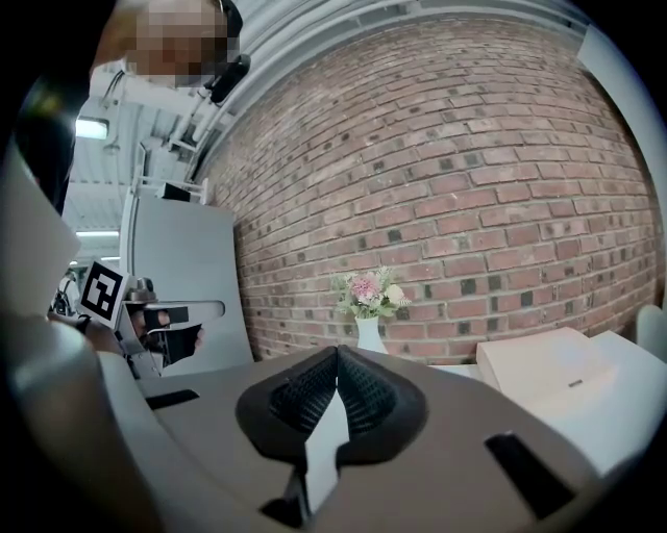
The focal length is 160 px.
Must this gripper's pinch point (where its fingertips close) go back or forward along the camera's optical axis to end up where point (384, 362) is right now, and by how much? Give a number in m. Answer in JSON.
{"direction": "back", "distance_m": 0.025}

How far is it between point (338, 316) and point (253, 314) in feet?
1.95

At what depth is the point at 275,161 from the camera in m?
0.71

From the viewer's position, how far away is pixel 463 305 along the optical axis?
370mm

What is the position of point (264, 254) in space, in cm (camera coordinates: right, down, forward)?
(-36.8, -7.8, 77.8)

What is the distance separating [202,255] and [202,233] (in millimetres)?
116

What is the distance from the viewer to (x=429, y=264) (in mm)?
414

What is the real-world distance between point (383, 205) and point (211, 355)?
3.385 ft

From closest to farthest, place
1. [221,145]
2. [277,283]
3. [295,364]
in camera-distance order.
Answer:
[295,364] < [277,283] < [221,145]

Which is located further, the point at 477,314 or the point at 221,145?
the point at 221,145

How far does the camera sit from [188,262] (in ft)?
1.97

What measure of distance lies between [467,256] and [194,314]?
1.922 ft

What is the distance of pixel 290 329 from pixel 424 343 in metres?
0.58

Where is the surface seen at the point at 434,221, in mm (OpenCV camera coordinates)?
(286, -139, 400)

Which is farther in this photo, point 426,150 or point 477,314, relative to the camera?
point 426,150

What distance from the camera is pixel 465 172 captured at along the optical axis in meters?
0.34

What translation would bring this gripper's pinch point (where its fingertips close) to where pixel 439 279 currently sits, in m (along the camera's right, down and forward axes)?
(0.306, -0.024, 0.296)

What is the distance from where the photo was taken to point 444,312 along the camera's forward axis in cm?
39.7

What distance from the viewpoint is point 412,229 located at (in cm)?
43.1

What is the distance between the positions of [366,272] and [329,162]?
0.45 m

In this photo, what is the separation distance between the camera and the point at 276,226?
0.72m

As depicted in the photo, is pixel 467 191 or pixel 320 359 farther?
pixel 467 191

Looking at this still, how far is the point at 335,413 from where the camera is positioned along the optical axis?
0.30m

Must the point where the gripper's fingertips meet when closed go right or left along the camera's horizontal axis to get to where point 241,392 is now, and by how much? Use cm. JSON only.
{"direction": "left", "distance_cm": 3.1}

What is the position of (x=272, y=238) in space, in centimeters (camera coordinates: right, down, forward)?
(-30.6, -15.0, 73.6)

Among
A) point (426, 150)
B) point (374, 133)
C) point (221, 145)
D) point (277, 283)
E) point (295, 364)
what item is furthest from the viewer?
point (221, 145)

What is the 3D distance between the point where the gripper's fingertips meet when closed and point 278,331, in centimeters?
76.4
